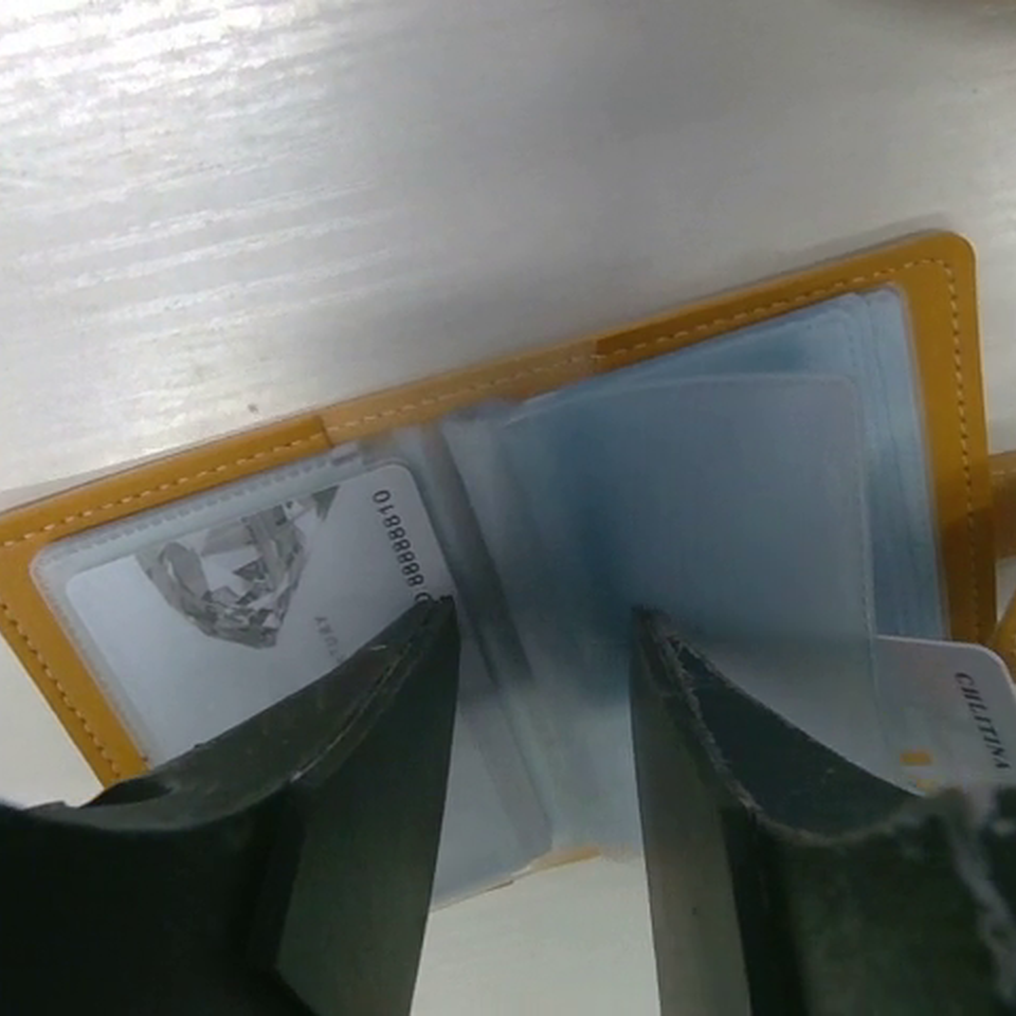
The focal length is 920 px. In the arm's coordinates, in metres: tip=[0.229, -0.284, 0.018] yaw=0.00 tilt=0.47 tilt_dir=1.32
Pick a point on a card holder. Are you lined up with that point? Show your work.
Card holder: pixel (720, 466)
Where the gripper would land: (543, 617)
Gap right in the image ~ 0.027 m
Gap up in the image ~ 0.025 m
Image right, in the arm's axes = (cos(yaw), sin(yaw)) = (cos(0.00), sin(0.00)) = (1.000, 0.000)
Image up, in the arm's axes = (-sin(yaw), cos(yaw)) = (0.000, 1.000)
Move = gap right * image right + gap up * image up = 0.027 * (1.000, 0.000) + 0.025 * (0.000, 1.000) = (0.027, 0.025) m
Target = tip + move = (0.229, -0.284) + (0.027, 0.025) = (0.256, -0.259) m
Length of the move = sqrt(0.027**2 + 0.025**2) = 0.037 m
Lined up (within 0.02 m)? 0.037 >= 0.02, so no
